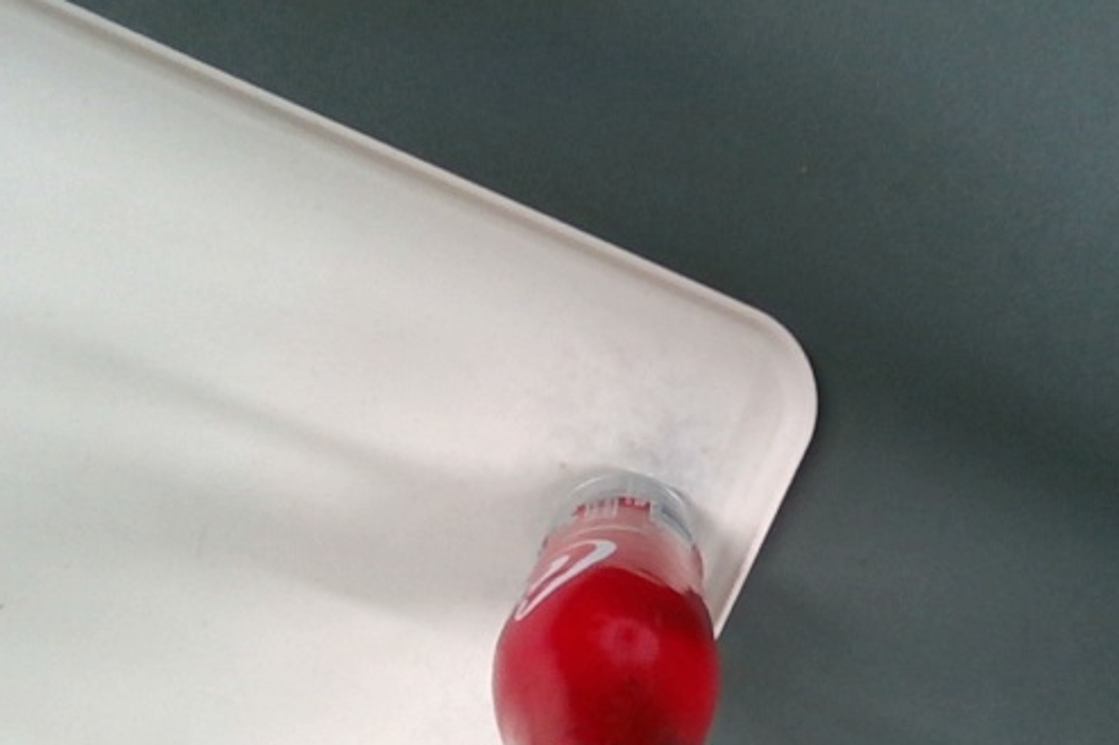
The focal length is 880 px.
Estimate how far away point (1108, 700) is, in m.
0.332
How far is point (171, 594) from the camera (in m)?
0.316
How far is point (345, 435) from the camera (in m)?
0.307
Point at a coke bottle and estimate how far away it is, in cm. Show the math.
Pixel: (599, 644)
Edge pixels: (501, 738), (705, 738)
Size in the image = 705 − 501 = 204 px
Actual size ≈ 3.7 cm
Distance = focal length × actual size ÷ size in the image = 880 × 3.7 ÷ 204 = 16.0 cm
